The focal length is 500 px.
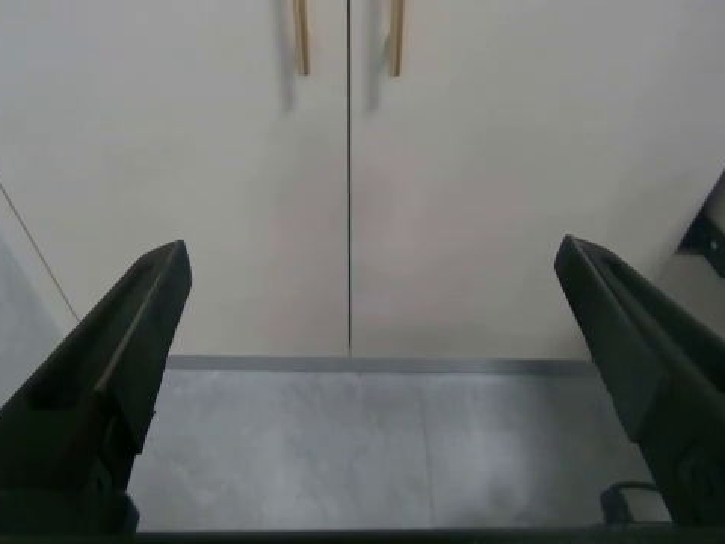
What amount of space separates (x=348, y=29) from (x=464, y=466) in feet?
2.061

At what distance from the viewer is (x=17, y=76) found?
1.523 ft

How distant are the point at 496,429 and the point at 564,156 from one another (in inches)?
18.22

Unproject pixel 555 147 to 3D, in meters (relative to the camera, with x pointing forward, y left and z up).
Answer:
(0.534, -0.204, 0.133)

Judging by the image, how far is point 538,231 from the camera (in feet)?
2.005

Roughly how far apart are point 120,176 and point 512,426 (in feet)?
2.245

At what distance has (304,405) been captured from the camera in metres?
0.827

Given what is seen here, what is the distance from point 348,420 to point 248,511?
0.675ft

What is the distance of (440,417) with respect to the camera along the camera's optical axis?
0.817 metres

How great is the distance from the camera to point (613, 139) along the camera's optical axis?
530 millimetres

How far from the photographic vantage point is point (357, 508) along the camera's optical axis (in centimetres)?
70.9

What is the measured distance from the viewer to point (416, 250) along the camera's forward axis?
2.057ft

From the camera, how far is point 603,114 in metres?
0.510

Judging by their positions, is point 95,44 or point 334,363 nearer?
point 95,44

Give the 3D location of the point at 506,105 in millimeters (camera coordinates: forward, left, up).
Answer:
(500, -143, 167)

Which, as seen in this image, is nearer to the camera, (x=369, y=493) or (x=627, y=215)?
(x=627, y=215)

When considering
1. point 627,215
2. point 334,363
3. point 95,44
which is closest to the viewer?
point 95,44
